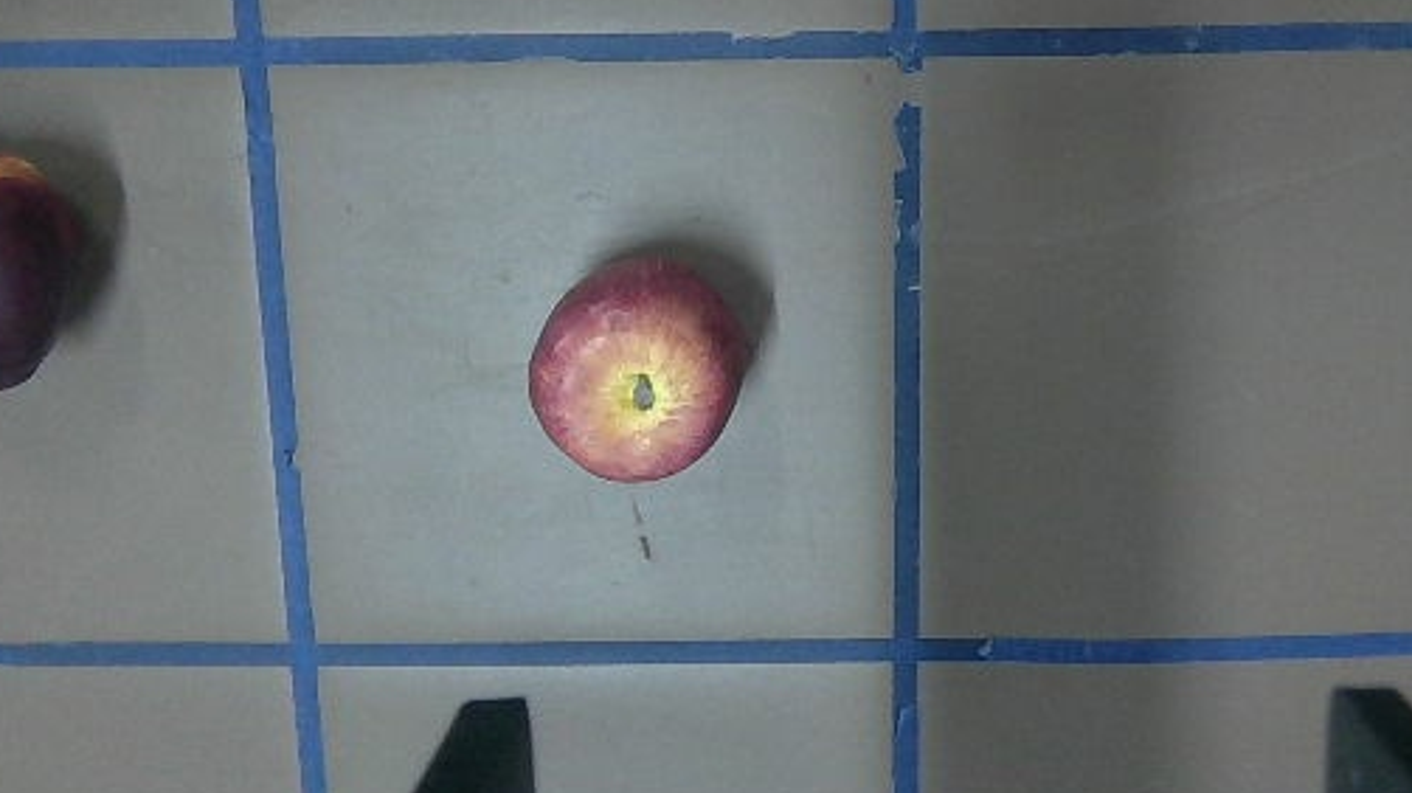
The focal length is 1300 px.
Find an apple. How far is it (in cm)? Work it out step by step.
Position in the image: (639, 352)
Edges: (560, 447), (715, 292)
Apparent span = sqrt((715 - 560)^2 + (447 - 292)^2) = 219 px
Actual span ≈ 7.4 cm
Distance = focal length * actual span / apparent span = 1300 * 7.4 / 219 = 43.9 cm
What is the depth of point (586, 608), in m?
0.52
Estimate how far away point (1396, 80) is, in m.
0.47
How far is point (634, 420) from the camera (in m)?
0.44
